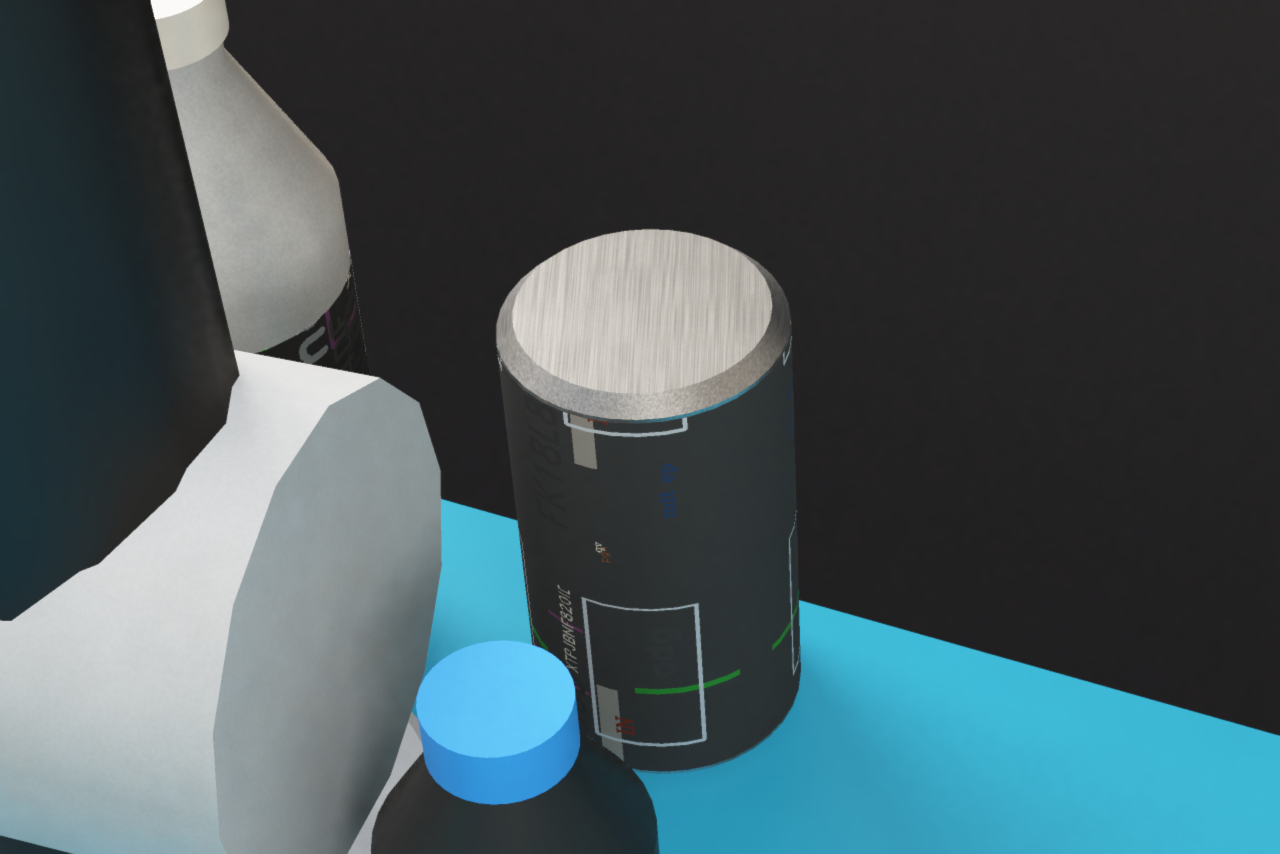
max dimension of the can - 5.2 inches
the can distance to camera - 23.9 inches
